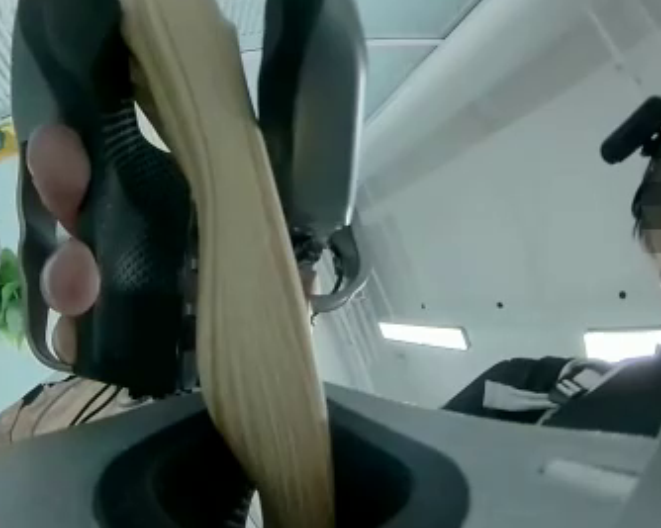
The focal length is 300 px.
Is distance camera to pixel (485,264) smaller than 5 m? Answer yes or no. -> Yes
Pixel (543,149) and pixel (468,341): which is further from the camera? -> Pixel (468,341)
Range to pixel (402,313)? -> 3.70 m
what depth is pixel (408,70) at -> 1.23 m
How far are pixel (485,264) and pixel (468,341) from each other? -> 0.67 m
